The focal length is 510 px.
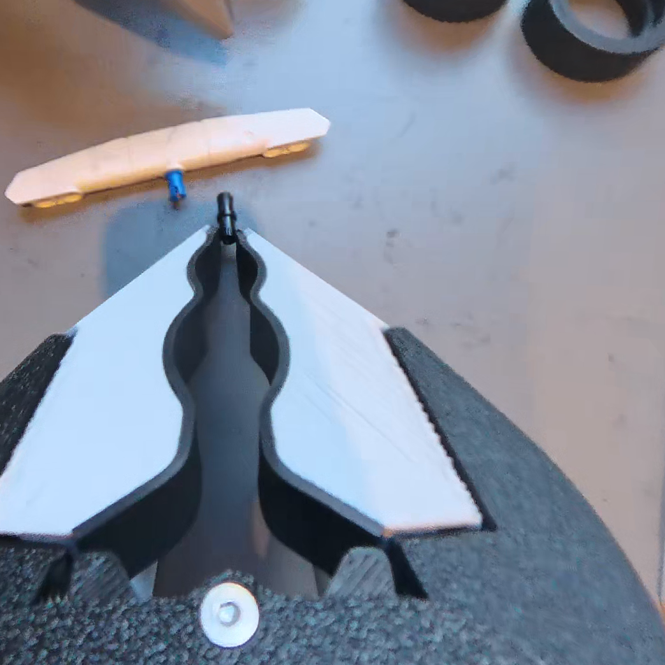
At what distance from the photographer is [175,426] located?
0.246 ft

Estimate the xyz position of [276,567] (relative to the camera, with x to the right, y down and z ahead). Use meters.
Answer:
(-0.018, 0.062, 0.143)

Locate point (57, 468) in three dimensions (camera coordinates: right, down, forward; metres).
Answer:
(-0.039, 0.019, 0.066)

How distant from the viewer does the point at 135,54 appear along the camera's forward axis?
155mm

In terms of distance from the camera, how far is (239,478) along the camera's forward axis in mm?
144

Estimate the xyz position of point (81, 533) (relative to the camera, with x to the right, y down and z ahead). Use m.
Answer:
(-0.031, 0.025, 0.060)

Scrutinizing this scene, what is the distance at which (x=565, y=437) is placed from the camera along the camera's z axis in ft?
0.535

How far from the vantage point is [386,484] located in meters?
0.074

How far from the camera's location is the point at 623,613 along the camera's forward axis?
66 millimetres

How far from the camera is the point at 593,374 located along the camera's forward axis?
6.58 inches

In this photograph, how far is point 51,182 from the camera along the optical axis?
0.138 metres

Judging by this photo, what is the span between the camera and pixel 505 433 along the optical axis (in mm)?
85
